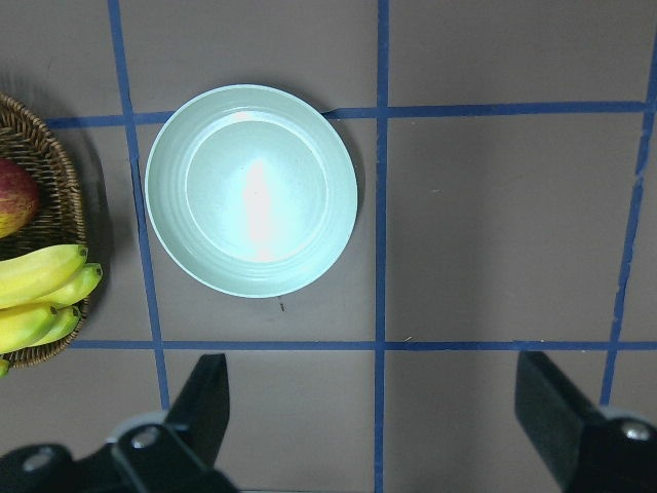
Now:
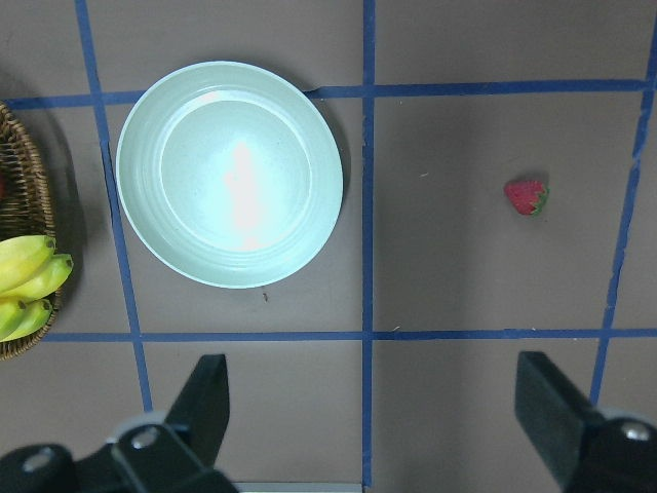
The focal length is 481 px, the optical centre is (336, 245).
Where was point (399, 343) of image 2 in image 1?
[411, 354]
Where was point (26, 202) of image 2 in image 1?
[59, 215]
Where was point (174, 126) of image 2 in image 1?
[199, 144]
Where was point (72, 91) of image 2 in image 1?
[106, 112]
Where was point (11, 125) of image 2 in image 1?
[50, 143]
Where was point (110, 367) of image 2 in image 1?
[132, 374]
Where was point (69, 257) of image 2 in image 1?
[99, 266]
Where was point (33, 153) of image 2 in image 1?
[69, 168]
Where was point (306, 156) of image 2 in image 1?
[323, 173]
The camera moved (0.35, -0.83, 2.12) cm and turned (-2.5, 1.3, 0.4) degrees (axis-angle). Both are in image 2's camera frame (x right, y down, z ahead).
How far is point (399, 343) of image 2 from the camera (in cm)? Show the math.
Same point in image 1: (411, 354)
Lens distortion: small
Without the rotation = (411, 354) rotated by (2.5, -1.3, -0.4) degrees = (400, 331)
Shift in y = 331 - 343 = -12 px
Pixels from centre = 331 - 245 = 86 px
Depth = (focal length * move down - pixels from centre * move ahead) / shift = (481 * (-0.83) - 86 * 2.12) / (-12) = (-399.23 - 182.32) / (-12) = -581.55 / (-12) = 48.5 cm
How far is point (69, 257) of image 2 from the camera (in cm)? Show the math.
Same point in image 1: (99, 266)
Lens distortion: small
Without the rotation = (99, 266) rotated by (2.5, -1.3, -0.4) degrees = (86, 247)
Shift in x = 86 - 69 = 17 px
Pixels from centre = 86 - 336 = -250 px
Depth = (focal length * move right - pixels from centre * move ahead) / shift = (481 * 0.35 - (-250) * 2.12) / 17 = (168.35 - (-530)) / 17 = 698.35 / 17 = 41.1 cm
